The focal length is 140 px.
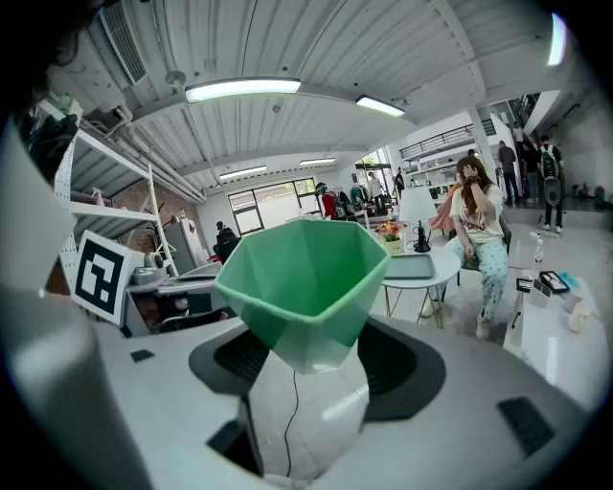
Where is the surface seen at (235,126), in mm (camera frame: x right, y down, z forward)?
(-1272, -2012, 1911)

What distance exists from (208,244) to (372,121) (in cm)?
587.2

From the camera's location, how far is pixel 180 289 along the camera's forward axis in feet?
0.354

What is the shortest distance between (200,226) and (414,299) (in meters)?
5.577

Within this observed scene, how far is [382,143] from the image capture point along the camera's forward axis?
3661 mm

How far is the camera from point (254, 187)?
464.9 cm

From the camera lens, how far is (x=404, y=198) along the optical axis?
27.11 inches

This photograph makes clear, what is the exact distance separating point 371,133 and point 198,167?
14.499ft

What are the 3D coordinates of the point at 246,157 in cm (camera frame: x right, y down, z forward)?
(-145.1, -200.6, 289.5)

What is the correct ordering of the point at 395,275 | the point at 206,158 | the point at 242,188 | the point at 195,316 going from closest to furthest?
1. the point at 195,316
2. the point at 395,275
3. the point at 206,158
4. the point at 242,188

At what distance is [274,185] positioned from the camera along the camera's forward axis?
4.891 meters

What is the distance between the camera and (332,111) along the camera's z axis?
85.40 inches

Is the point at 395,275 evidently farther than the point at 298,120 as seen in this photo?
No

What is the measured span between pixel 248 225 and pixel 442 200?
18.698ft

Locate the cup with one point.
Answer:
(302, 274)

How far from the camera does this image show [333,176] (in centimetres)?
554.4

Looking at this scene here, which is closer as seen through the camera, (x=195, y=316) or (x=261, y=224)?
(x=195, y=316)

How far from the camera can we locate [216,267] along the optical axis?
4.282ft
